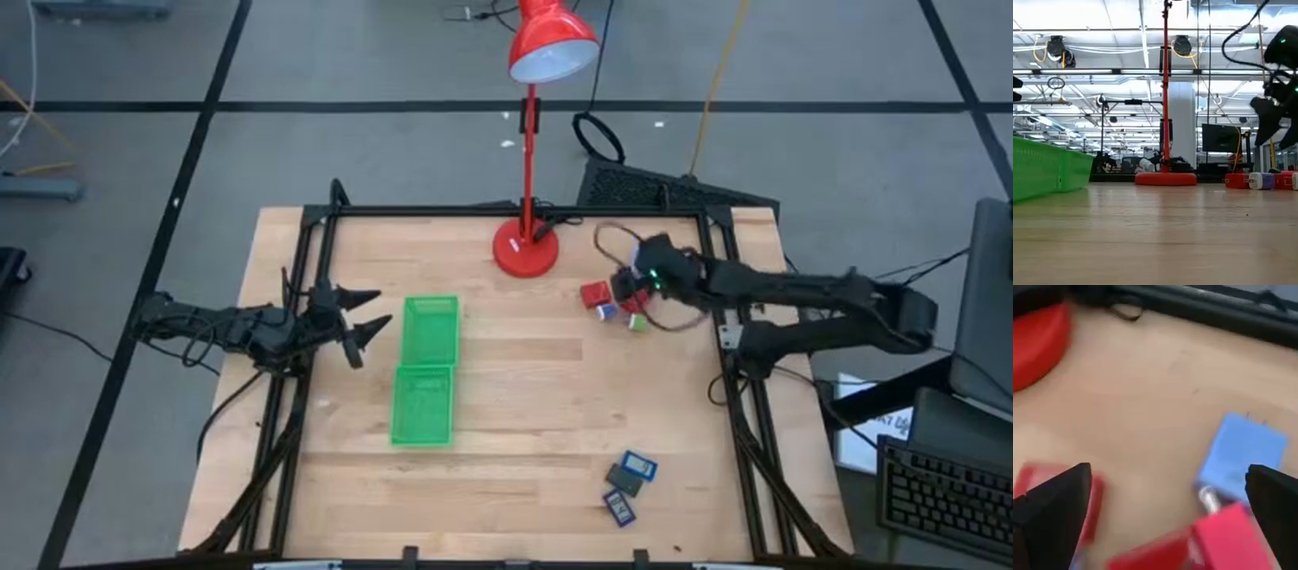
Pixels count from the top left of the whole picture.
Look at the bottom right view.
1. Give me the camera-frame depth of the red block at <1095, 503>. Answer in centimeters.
17.9 centimeters
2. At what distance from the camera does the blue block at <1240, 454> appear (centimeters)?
16.9 centimeters
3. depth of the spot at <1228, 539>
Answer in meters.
0.144 meters
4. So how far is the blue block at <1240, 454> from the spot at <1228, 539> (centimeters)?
5.3 centimeters
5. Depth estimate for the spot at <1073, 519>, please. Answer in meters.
0.084 meters
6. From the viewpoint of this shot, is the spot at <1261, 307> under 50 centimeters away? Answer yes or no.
yes
